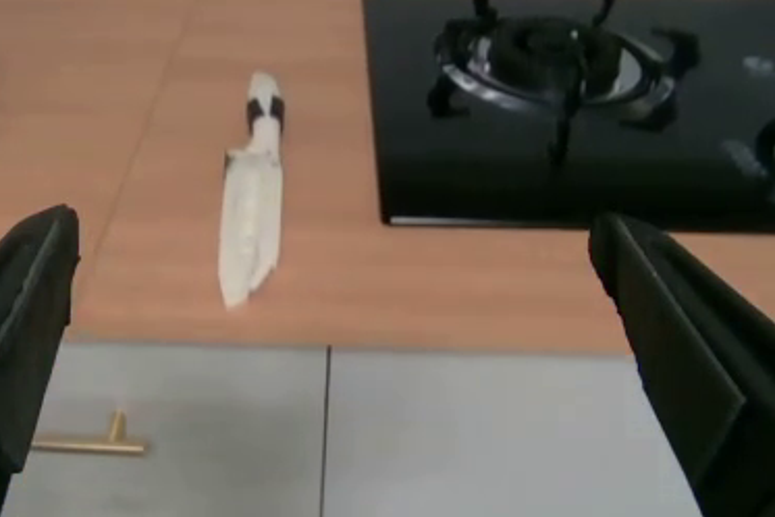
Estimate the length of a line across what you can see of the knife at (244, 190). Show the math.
True size ≈ 4.2 cm
Edge pixels: (223, 190), (281, 192)
Size in pixels = √((281 − 223)² + (192 − 190)²) = 58 px
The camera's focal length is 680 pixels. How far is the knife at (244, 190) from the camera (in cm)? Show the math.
Distance = focal length × true size / size in pixels = 680 × 4.2 / 58 = 49.2 cm
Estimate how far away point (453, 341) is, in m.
0.414
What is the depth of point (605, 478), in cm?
57.0
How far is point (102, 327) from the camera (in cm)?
41.2
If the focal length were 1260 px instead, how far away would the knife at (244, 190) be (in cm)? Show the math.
Distance = focal length × true size / size in pixels = 1260 × 4.2 / 58 = 91.2 cm
